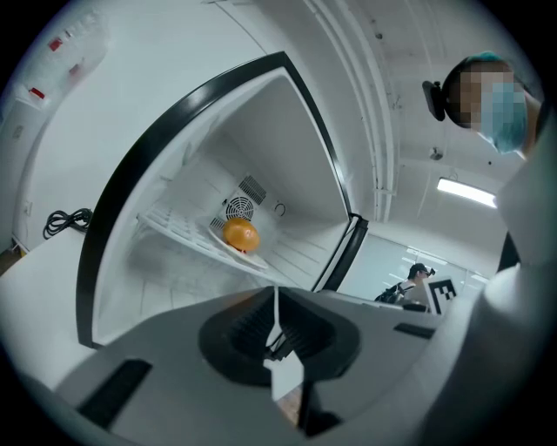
**Question:** distance the point at column 261, row 219 and the point at column 197, row 230
A. 0.22 m
B. 0.33 m
**Answer:** A. 0.22 m

**Question:** distance the point at column 289, row 115 and the point at column 295, row 170
A. 0.13 m
B. 0.07 m
C. 0.02 m
D. 0.04 m
**Answer:** A. 0.13 m

**Question:** distance the point at column 303, row 151 and the point at column 343, row 184
A. 0.06 m
B. 0.22 m
C. 0.12 m
D. 0.03 m
**Answer:** C. 0.12 m

**Question:** Give the depth of the point at column 343, row 184 relative to the camera.
A. 0.26 m
B. 0.60 m
C. 0.91 m
D. 0.40 m
**Answer:** A. 0.26 m

**Question:** the depth at the point at column 218, row 179?
A. 0.56 m
B. 0.29 m
**Answer:** B. 0.29 m

**Question:** The point at column 303, row 151 nearer to the lens than the point at column 261, row 219?
A. Yes
B. No
**Answer:** A. Yes

**Question:** How far does the point at column 295, row 170 lie from the point of view of this shot?
A. 0.44 m
B. 0.18 m
C. 0.28 m
**Answer:** C. 0.28 m

